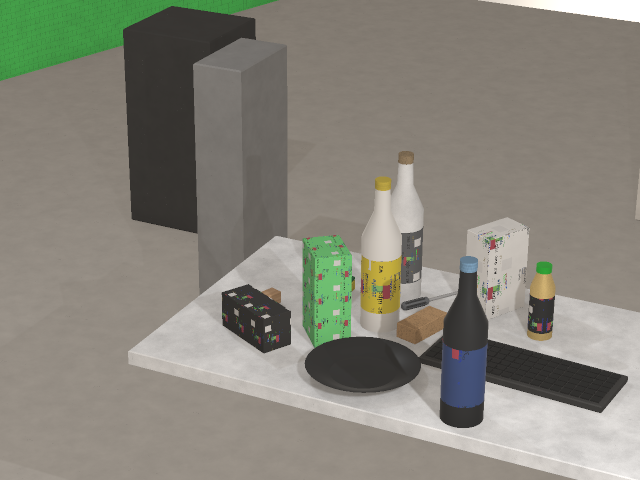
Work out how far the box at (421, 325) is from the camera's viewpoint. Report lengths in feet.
10.0

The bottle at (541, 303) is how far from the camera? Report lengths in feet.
9.9

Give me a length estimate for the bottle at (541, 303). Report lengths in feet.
0.5

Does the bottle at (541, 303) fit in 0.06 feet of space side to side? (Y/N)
N

